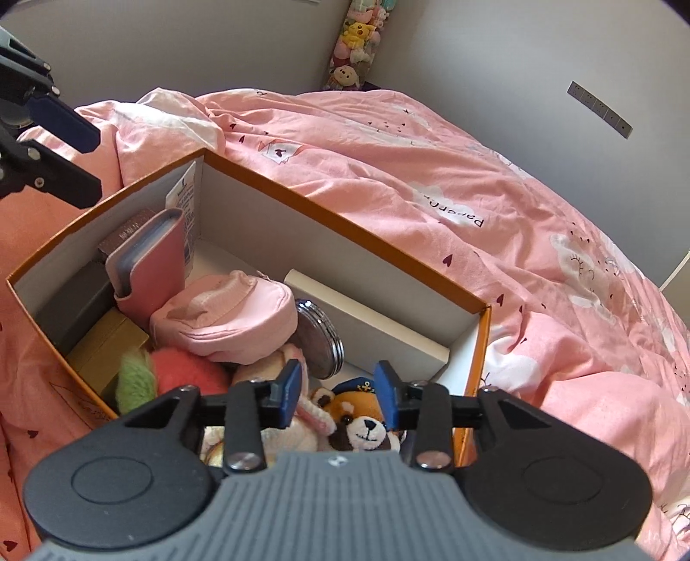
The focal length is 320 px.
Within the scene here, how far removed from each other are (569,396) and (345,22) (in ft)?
7.296

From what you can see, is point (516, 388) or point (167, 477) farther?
point (516, 388)

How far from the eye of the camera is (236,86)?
140.8 centimetres

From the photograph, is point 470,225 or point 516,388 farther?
point 470,225

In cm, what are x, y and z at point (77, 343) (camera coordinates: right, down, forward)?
(-18.7, 3.8, 17.3)

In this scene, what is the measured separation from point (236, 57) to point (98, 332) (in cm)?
165.7

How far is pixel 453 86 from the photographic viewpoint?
5.249ft

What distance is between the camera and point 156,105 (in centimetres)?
40.2

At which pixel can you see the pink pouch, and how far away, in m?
(229,322), 0.204 m

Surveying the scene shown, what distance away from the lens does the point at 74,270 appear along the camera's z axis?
185 mm

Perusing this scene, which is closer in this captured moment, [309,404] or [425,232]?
[309,404]

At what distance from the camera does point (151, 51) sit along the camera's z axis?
89.6 cm

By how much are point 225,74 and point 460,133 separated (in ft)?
3.850

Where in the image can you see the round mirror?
(321, 341)

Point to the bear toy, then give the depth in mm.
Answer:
(365, 425), 204 mm

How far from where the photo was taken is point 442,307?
26.4 cm

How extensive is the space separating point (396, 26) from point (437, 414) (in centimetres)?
230.6

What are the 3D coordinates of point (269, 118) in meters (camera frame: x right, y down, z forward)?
(-0.143, -0.354, 0.588)

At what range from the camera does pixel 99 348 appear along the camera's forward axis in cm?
18.0

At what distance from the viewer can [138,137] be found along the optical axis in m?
0.308
